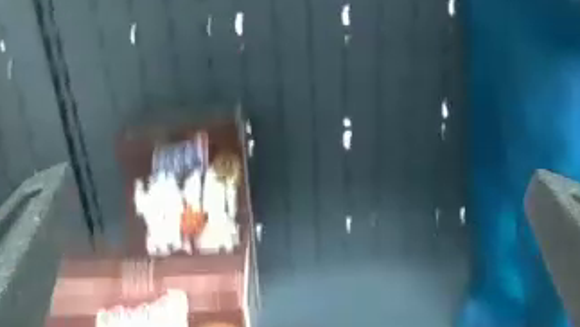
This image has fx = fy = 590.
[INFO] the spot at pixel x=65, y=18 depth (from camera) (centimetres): 43
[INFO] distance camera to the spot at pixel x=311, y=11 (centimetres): 45
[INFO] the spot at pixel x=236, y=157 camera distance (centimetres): 46
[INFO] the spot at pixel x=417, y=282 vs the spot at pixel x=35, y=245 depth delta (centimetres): 40
